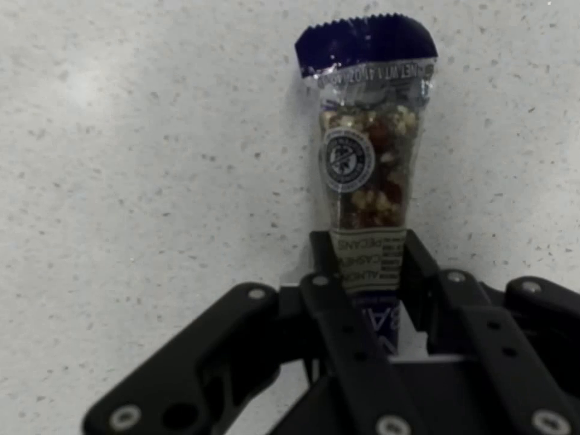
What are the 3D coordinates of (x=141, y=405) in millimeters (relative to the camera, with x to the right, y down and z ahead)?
(-28, 35, 82)

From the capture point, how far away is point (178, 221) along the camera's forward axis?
176 mm

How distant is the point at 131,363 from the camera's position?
0.196 meters

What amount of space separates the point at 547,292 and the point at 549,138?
0.093m

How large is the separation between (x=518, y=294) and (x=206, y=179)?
0.113 m

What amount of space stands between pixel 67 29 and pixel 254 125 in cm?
7.0

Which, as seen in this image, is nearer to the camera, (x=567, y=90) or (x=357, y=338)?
(x=357, y=338)

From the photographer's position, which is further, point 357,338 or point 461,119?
point 461,119

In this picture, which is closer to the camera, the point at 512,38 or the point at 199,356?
the point at 199,356

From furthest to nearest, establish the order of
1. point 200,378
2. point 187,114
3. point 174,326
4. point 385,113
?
point 174,326 > point 187,114 > point 385,113 > point 200,378

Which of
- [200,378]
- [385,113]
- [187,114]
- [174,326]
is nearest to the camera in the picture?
[200,378]

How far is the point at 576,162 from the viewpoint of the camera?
19.3 centimetres

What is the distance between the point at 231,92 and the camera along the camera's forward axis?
0.161 meters

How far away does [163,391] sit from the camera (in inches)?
3.35

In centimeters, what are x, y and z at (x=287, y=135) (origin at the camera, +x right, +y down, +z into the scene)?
(-0.1, -3.2, 17.0)

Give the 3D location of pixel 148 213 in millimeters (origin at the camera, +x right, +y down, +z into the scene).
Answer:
(-56, -2, 173)

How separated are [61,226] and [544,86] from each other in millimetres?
199

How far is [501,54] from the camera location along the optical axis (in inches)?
6.75

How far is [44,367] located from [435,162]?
188 mm

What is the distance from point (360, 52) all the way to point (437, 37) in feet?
0.178

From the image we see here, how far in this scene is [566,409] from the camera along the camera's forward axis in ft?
0.238

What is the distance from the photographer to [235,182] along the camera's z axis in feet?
0.570

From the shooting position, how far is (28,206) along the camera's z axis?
0.165 m
